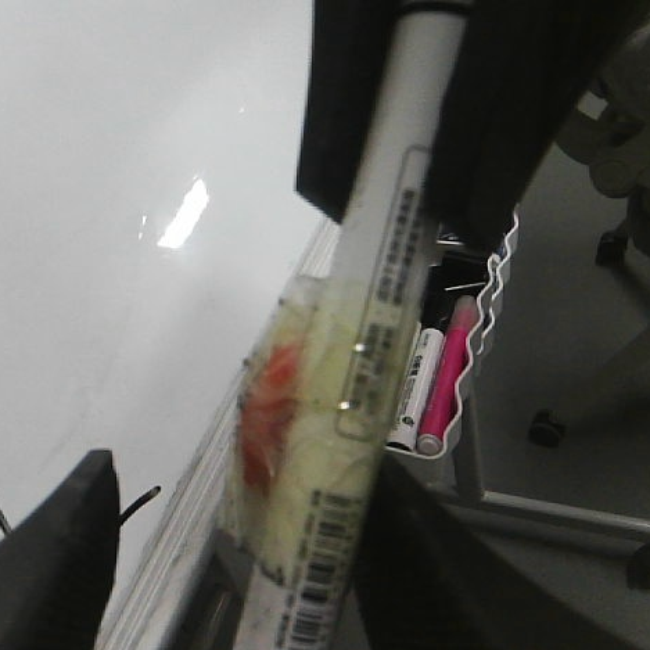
> how far to the pink pen at (445, 374) from the fingertips
Measure in m.
roughly 0.355 m
> How much reach is still needed along the approach axis to get level with the marker at (419, 390), in m?
Estimated 0.294 m.
> what sideways move puts the gripper in line with the whiteboard at (2, 208), in m?
It's 0.085 m left.
> how far in front of the tool tip is the whiteboard at (2, 208), along the approach
Measure in m.
Something like 0.154 m.
> in the cam frame, jaws up or down toward the whiteboard at (2, 208)
Shift up, then it points at the whiteboard at (2, 208).
> How far do I need to slide sideways to line up with the marker at (419, 390), in m?
My estimate is 0.121 m right.
